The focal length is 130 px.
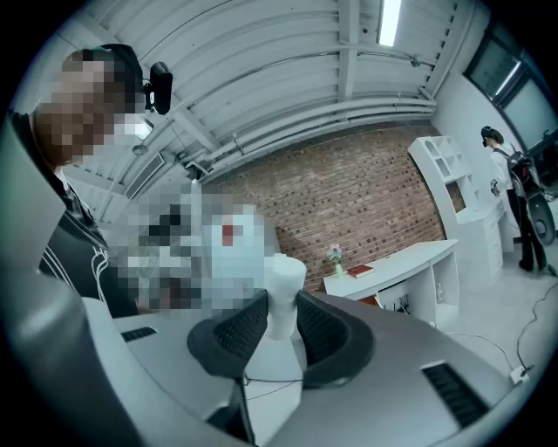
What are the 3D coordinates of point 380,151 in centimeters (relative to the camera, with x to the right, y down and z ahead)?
(148.2, -106.1, 151.5)

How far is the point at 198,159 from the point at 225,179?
52.8 centimetres

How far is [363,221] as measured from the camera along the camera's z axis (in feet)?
4.712

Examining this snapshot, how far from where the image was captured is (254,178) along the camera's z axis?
1.872 metres

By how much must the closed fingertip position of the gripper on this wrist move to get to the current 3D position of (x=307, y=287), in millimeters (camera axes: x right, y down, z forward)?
(325, 719, 1340)

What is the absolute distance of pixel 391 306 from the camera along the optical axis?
1071mm

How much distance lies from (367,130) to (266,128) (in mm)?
1617

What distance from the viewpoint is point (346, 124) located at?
164.7 cm

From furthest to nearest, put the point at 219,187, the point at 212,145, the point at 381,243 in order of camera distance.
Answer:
1. the point at 219,187
2. the point at 212,145
3. the point at 381,243

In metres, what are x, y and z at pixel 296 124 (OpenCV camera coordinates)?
(0.235, -1.431, 1.625)

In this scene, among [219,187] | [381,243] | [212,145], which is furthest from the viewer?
[219,187]

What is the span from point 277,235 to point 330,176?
1.038 meters

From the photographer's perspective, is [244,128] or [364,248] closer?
[364,248]

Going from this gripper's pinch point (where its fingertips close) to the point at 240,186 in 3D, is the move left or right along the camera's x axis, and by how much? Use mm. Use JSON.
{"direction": "left", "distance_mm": 611}

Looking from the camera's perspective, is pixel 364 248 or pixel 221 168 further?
pixel 221 168

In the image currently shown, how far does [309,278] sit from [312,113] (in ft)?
6.778

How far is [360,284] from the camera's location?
2.847 feet

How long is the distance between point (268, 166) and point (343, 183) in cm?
110.8

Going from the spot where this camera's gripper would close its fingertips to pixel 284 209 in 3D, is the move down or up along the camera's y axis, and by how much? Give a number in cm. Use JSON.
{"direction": "up", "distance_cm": 22.1}

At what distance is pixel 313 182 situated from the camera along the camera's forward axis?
5.442 feet

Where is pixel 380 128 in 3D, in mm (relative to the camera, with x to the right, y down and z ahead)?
(1656, -1562, 1565)

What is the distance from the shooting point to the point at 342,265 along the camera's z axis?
1407 millimetres

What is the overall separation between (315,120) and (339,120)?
1.401 feet

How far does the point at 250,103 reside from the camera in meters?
1.394

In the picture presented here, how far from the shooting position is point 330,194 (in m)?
1.581

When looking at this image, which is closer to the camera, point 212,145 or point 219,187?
point 212,145

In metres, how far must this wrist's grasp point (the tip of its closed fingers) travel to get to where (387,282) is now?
1.062
